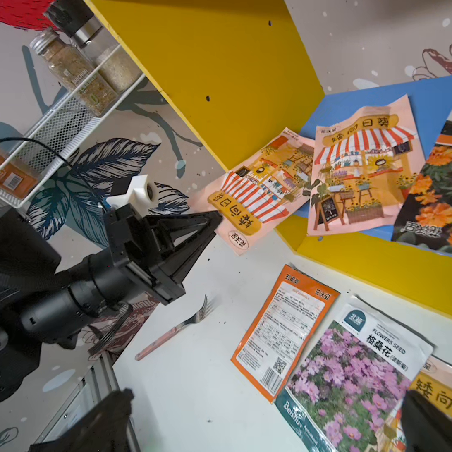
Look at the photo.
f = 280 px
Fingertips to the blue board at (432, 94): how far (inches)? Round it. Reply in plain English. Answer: Measured from the fingertips, the blue board at (432, 94) is 14in away.
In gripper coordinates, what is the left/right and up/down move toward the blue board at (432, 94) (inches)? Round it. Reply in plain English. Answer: The alignment correction needed for the blue board at (432, 94) in the gripper's own frame is 7in right and 4in up.
